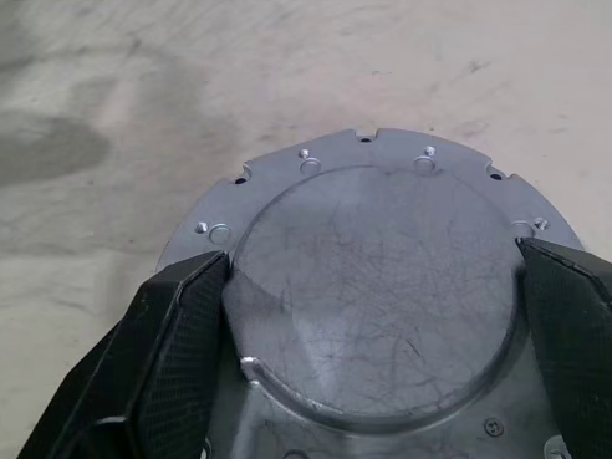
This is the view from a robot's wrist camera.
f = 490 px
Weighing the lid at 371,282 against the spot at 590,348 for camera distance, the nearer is the spot at 590,348.
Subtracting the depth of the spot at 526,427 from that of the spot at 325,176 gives 1.1 inches.
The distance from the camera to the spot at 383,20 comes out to 7.5 inches.
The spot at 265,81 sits 7.0 inches from the camera.
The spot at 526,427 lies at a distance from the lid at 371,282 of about 1.5 inches.
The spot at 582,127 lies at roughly 5.9 inches from the camera.
